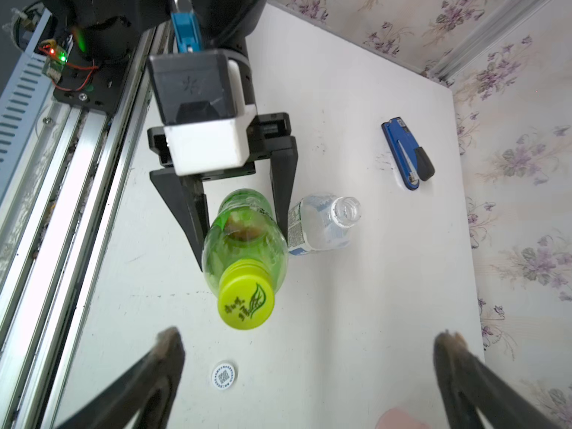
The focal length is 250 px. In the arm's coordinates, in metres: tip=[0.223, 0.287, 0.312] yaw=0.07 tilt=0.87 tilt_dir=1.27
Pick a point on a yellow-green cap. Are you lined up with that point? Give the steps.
Yellow-green cap: at (245, 302)
Going straight down, the gripper lands at: (221, 308)
Error right in the picture ≈ -0.016 m (as if seen from straight overhead; perspective puts the point's pixel right of the landing spot)
Error up in the picture ≈ 0.014 m
Picture right, in the arm's axes = (cos(yaw), sin(yaw)) = (cos(0.07), sin(0.07)) = (0.998, 0.070)
Picture up, in the arm's axes = (-sin(yaw), cos(yaw)) = (-0.070, 0.998)
Move = error right × picture right + error up × picture up = -0.016 × (0.998, 0.070) + 0.014 × (-0.070, 0.998) = (-0.017, 0.013) m
Target = tip + move = (0.223, 0.287) + (-0.017, 0.013) = (0.206, 0.300) m
Length of the move = √((-0.017)² + 0.013²) = 0.021 m
Lined up (within 0.02 m)? 0.021 ≥ 0.02, so no
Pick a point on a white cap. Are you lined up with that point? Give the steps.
White cap: at (223, 374)
Going straight down, the gripper lands at: (221, 308)
Error right in the picture ≈ 0.010 m
Error up in the picture ≈ -0.078 m
Picture right, in the arm's axes = (cos(yaw), sin(yaw)) = (cos(0.07), sin(0.07)) = (0.998, 0.070)
Picture up, in the arm's axes = (-sin(yaw), cos(yaw)) = (-0.070, 0.998)
Move = error right × picture right + error up × picture up = 0.010 × (0.998, 0.070) + (-0.078) × (-0.070, 0.998) = (0.015, -0.077) m
Target = tip + move = (0.223, 0.287) + (0.015, -0.077) = (0.238, 0.210) m
Length of the move = √(0.015² + (-0.077)²) = 0.078 m
Lined up (within 0.02 m)? 0.078 ≥ 0.02, so no
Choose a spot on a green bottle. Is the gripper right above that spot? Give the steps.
Green bottle: at (245, 256)
Going straight down, the gripper lands at: (221, 308)
Error right in the picture ≈ -0.016 m (as if seen from straight overhead; perspective puts the point's pixel right of the landing spot)
Error up in the picture ≈ 0.037 m
Picture right, in the arm's axes = (cos(yaw), sin(yaw)) = (cos(0.07), sin(0.07)) = (0.998, 0.070)
Picture up, in the arm's axes = (-sin(yaw), cos(yaw)) = (-0.070, 0.998)
Move = error right × picture right + error up × picture up = -0.016 × (0.998, 0.070) + 0.037 × (-0.070, 0.998) = (-0.019, 0.036) m
Target = tip + move = (0.223, 0.287) + (-0.019, 0.036) = (0.204, 0.323) m
Length of the move = √((-0.019)² + 0.036²) = 0.041 m
Lined up (within 0.02 m)? 0.041 ≥ 0.02, so no
